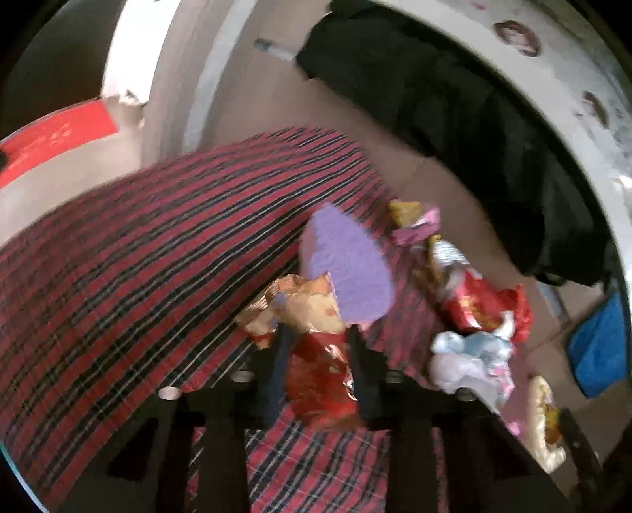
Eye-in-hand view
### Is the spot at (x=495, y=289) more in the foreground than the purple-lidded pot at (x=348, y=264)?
no

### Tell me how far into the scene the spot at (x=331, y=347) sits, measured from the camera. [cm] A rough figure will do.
12 cm

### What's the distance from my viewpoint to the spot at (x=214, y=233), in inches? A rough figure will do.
7 in

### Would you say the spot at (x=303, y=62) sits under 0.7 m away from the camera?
yes

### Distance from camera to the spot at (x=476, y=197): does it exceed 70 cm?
no

